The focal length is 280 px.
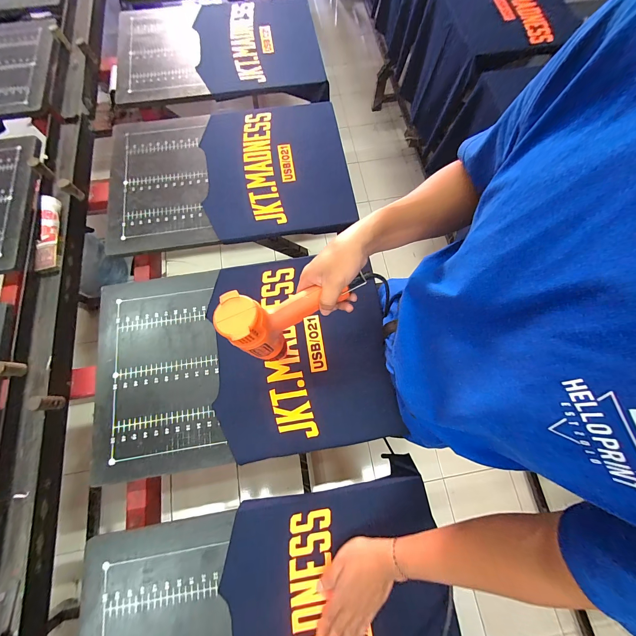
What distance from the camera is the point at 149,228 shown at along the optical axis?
67.0 cm

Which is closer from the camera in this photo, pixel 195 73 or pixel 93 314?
pixel 195 73

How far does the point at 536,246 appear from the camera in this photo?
226 millimetres

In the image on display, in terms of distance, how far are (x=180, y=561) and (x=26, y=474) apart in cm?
33.3

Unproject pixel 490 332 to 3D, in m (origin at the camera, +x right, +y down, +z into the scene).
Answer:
(0.169, 0.014, 0.272)

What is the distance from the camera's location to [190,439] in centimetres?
52.9

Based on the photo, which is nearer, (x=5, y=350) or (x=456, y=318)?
(x=456, y=318)

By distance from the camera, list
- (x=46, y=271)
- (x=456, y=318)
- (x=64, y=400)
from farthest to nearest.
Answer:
(x=46, y=271) > (x=64, y=400) > (x=456, y=318)

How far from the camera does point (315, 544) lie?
1.583 feet

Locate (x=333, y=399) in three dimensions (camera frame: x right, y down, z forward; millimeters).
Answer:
(30, 163, 554)

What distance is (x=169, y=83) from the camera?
83.0cm

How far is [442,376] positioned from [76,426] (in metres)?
1.703

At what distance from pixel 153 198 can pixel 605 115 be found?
31.92 inches

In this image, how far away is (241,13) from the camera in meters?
0.923

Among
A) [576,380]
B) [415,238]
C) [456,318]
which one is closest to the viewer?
[576,380]

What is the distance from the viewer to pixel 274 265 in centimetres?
64.1

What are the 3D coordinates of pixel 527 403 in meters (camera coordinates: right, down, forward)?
(0.175, 0.072, 0.233)

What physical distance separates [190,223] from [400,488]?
732 millimetres

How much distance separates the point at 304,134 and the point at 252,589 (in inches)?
39.93

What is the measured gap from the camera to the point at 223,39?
89.2cm

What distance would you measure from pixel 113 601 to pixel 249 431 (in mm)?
335

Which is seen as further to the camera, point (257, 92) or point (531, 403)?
point (257, 92)

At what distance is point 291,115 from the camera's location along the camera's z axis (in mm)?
796
